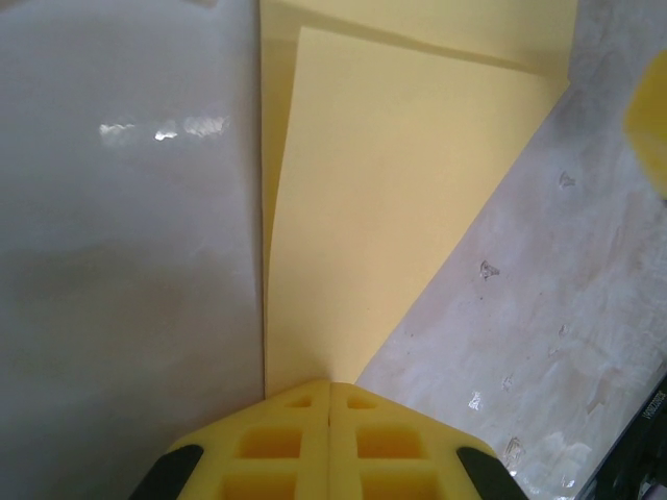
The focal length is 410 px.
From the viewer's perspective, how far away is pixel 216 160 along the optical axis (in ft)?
0.219

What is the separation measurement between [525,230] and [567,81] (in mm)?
50

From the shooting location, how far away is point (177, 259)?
67mm

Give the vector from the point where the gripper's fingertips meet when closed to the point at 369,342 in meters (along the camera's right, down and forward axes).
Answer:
(0.010, -0.013, 0.006)

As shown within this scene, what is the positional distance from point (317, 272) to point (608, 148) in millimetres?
152

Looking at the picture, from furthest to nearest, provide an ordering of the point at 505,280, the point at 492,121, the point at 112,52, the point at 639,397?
the point at 639,397, the point at 505,280, the point at 492,121, the point at 112,52

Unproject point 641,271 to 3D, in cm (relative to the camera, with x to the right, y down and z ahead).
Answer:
(18.7, 1.1, 24.0)

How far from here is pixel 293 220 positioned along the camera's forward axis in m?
0.078

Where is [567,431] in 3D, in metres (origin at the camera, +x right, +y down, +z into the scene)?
(0.130, 0.097, 0.220)

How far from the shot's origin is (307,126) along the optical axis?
7.6 cm

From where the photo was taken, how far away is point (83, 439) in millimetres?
64

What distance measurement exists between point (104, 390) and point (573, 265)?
177 mm

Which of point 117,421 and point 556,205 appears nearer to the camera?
point 117,421

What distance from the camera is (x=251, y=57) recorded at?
0.218 feet

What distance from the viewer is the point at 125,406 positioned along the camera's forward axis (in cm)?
6.7

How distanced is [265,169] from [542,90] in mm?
99

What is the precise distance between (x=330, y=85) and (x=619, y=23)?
0.138 metres

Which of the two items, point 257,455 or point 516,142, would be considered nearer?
point 257,455

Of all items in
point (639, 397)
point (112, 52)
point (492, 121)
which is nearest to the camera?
point (112, 52)

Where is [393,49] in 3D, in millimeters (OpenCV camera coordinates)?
(14, -42, 84)

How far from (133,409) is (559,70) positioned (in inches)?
5.81

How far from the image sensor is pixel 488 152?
113 millimetres

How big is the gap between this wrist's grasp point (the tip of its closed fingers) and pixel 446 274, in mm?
48

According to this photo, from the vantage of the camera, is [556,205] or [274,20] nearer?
[274,20]

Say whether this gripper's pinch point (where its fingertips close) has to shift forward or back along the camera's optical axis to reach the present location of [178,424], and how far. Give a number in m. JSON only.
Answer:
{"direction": "back", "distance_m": 0.020}

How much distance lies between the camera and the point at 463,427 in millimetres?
142

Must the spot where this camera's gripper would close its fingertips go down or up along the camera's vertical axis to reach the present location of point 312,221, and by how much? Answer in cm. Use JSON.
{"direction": "up", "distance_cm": 4.1}
